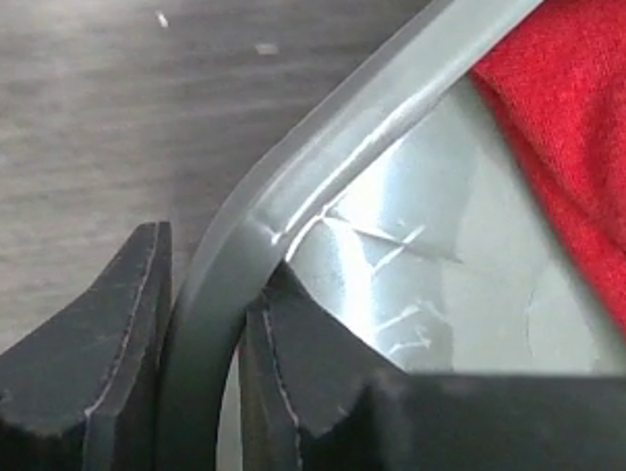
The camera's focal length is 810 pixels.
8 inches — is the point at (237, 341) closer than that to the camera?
yes
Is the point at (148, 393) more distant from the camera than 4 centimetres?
yes
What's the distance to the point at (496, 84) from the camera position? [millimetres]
~163 millimetres
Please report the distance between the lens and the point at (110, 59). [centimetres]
~15.1 centimetres
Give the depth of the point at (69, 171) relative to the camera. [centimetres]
~15.5 centimetres
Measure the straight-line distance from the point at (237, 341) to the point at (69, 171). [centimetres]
~6.6 centimetres
